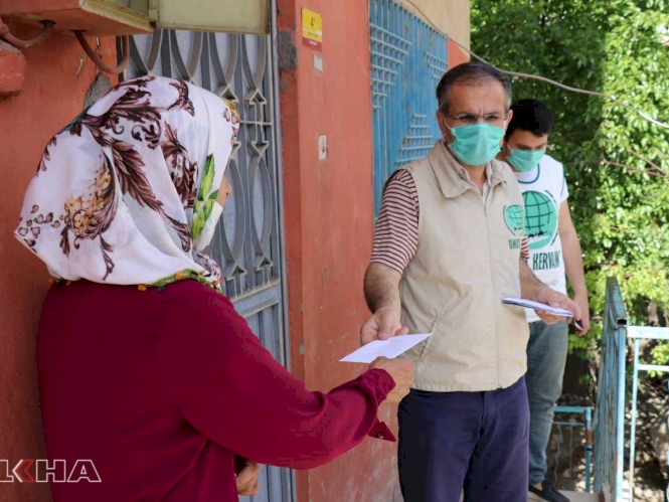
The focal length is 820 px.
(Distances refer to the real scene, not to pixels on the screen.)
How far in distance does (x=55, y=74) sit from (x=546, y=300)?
5.71ft

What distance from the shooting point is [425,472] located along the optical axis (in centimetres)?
253

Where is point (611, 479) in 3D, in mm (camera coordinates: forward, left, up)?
(4018, -1367, -1129)

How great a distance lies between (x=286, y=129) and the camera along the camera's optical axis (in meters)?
3.07

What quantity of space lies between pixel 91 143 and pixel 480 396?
1.56m

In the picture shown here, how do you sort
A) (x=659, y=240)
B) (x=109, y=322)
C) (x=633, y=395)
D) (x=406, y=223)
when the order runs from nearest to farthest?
(x=109, y=322), (x=406, y=223), (x=633, y=395), (x=659, y=240)

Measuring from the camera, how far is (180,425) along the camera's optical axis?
4.67 ft

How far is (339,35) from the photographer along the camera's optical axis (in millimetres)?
3627

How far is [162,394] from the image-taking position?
1.38 m

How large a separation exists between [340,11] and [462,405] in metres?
1.94

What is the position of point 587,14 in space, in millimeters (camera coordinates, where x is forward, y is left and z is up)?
(9673, -3003, 2812)

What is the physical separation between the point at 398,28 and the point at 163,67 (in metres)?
2.80

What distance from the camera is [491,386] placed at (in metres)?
2.53

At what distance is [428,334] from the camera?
7.38 feet

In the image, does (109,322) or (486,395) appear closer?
(109,322)

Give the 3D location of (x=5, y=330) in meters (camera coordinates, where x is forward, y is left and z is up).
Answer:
(1.56, 0.63, -0.15)

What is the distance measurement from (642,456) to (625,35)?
221 inches

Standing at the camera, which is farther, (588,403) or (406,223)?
(588,403)

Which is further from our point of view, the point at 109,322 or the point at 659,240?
the point at 659,240

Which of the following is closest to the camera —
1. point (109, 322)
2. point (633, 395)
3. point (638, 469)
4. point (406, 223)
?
point (109, 322)

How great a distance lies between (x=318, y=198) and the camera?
3.34m

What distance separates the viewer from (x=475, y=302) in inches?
98.8

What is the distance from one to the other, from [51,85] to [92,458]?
0.79 m
